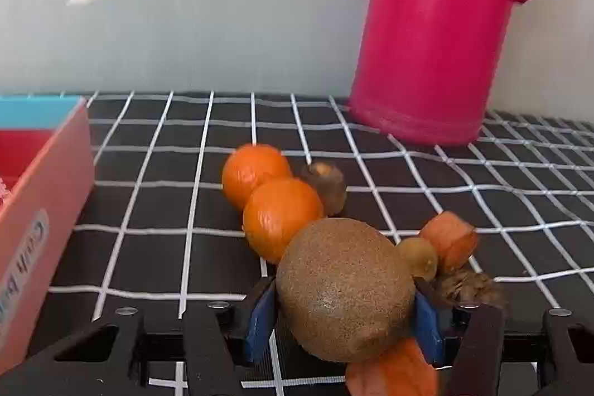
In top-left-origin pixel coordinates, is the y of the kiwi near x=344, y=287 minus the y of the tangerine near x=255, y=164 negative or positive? positive
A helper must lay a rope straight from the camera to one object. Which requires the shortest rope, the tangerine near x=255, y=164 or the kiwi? the kiwi
